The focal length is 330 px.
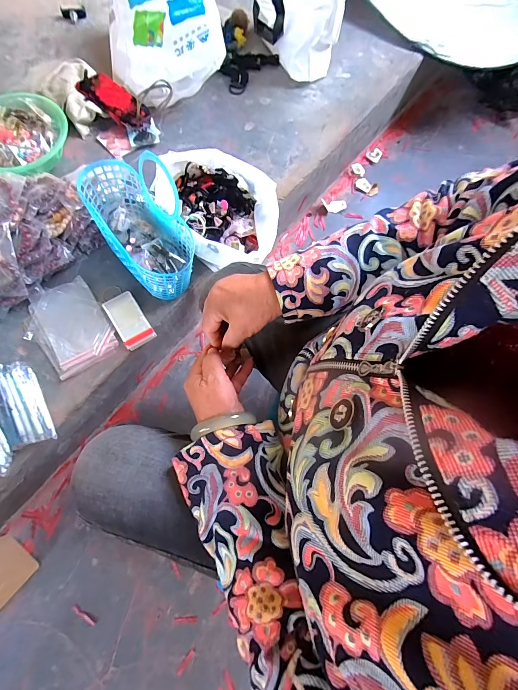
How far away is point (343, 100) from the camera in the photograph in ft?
3.097

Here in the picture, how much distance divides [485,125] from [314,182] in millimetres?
787

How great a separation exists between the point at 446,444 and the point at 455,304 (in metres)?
0.064

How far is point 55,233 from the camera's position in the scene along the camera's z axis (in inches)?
26.78

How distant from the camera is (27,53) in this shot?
0.932 m

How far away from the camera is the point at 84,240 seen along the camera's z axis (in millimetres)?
713

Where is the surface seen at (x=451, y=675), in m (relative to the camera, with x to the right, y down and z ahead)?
(0.077, 0.134, 0.135)

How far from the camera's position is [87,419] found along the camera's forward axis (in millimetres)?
697

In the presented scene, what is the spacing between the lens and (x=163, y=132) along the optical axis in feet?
2.823

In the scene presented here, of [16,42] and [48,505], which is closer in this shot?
[48,505]

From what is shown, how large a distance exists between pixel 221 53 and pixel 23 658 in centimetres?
143.7

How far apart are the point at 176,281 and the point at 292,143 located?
1.755ft

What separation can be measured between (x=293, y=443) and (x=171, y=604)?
692 millimetres

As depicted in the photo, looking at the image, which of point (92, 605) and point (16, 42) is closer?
point (92, 605)

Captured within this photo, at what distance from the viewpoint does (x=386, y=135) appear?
1.184 metres

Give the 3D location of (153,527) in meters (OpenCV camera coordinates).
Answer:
(-0.109, 0.187, 0.324)

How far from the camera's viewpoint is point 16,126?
29.69 inches

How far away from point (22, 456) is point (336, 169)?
1.119 m

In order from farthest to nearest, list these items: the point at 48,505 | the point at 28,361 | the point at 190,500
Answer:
the point at 48,505 → the point at 28,361 → the point at 190,500

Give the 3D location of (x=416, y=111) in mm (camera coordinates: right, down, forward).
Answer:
(563, -847, 1233)

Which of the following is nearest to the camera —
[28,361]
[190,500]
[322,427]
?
[322,427]

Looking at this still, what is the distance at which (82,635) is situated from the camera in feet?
2.162
